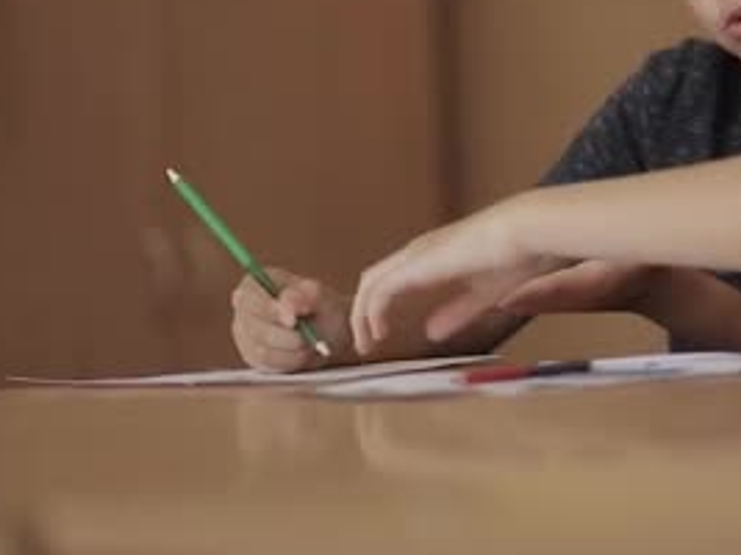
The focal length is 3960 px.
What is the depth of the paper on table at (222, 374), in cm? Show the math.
Edge pixels: (14, 383), (487, 362)
Physical span: about 28.8 cm
Span in pixels = sqrt((487 - 14)^2 + (383 - 362)^2) = 473 px
Depth = focal length * physical span / span in pixels = 3960 * 28.8 / 473 = 241.1 cm
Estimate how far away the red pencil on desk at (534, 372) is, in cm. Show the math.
Edge pixels: (462, 376), (590, 366)
Physical span: about 7.2 cm
Span in pixels = sqrt((590 - 462)^2 + (376 - 366)^2) = 128 px
Depth = focal length * physical span / span in pixels = 3960 * 7.2 / 128 = 222.8 cm
